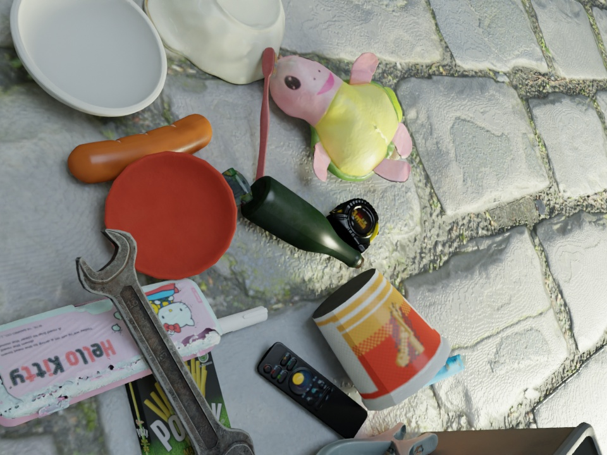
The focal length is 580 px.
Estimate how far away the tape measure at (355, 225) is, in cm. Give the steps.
Opposite edges: (331, 210), (368, 247)
Actual size parallel to the image plane ≈ 6.9 cm
Size in the image = √((368 − 331)² + (247 − 210)²) = 52 px
Distance = focal length × actual size ÷ size in the image = 580 × 6.9 ÷ 52 = 77.0 cm
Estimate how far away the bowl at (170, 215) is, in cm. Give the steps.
Opposite edges: (104, 213), (237, 213)
Actual size parallel to the image plane ≈ 13.0 cm
Size in the image = 237 − 104 = 133 px
Distance = focal length × actual size ÷ size in the image = 580 × 13.0 ÷ 133 = 56.7 cm
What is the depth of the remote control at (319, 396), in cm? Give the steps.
Opposite edges: (264, 353), (360, 428)
Actual size parallel to the image plane ≈ 13.6 cm
Size in the image = √((360 − 264)² + (428 − 353)²) = 122 px
Distance = focal length × actual size ÷ size in the image = 580 × 13.6 ÷ 122 = 64.7 cm
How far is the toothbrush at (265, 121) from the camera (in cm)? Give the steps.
Opposite edges: (270, 47), (263, 176)
Actual size parallel to the image plane ≈ 15.5 cm
Size in the image = √((270 − 263)² + (176 − 47)²) = 129 px
Distance = focal length × actual size ÷ size in the image = 580 × 15.5 ÷ 129 = 69.7 cm
